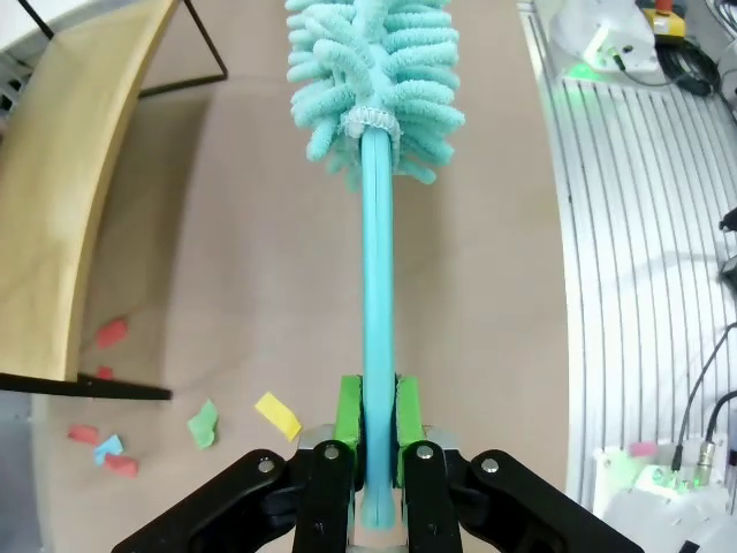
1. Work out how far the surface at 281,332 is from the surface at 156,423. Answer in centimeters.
17.2 centimeters
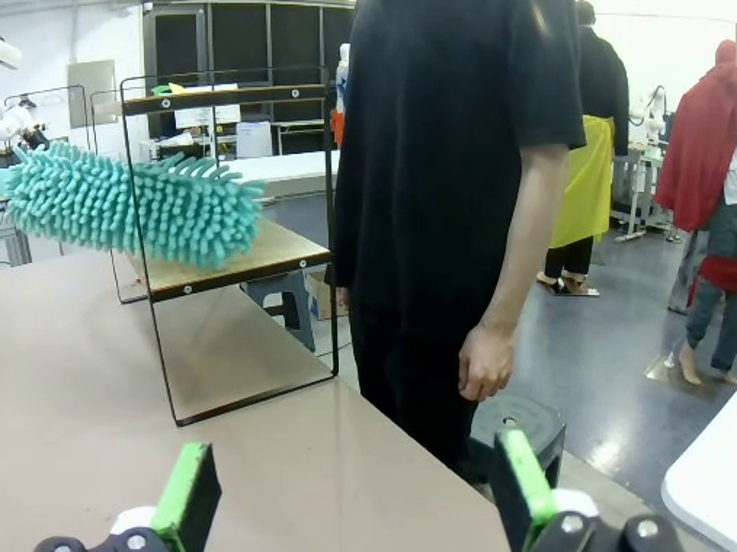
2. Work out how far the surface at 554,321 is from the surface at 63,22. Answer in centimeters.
598.5 centimeters
